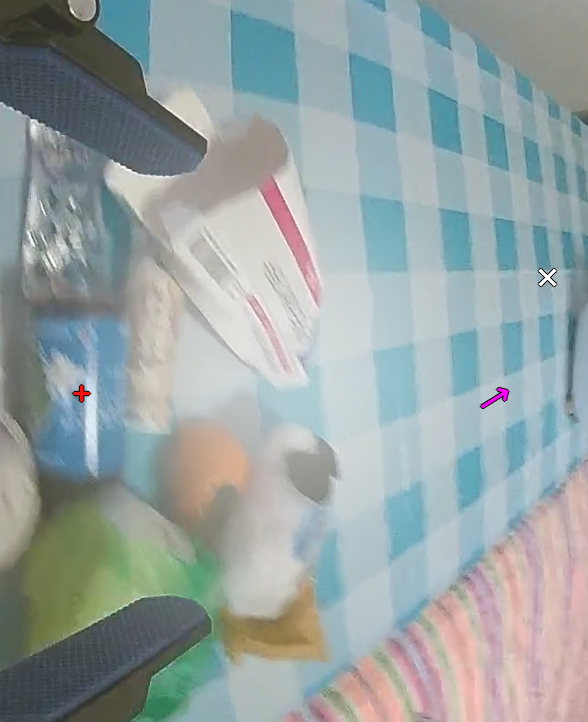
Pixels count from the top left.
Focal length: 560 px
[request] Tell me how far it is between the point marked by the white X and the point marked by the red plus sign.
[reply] Approximately 60.6 centimeters
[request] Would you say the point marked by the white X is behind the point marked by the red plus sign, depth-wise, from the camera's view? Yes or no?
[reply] Yes
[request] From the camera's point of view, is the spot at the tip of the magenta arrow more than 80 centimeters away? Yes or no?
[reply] No
